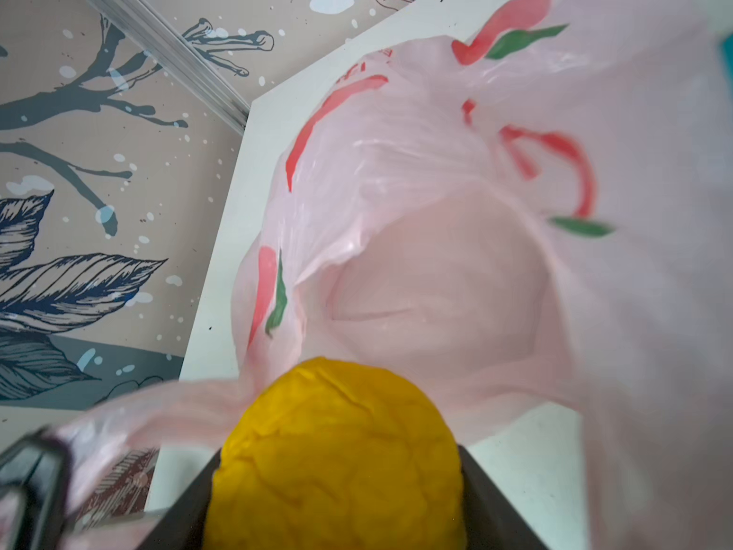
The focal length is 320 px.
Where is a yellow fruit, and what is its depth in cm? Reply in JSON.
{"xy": [339, 488], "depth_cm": 6.6}
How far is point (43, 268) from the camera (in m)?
0.411
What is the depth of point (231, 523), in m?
0.066
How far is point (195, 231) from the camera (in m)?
0.583
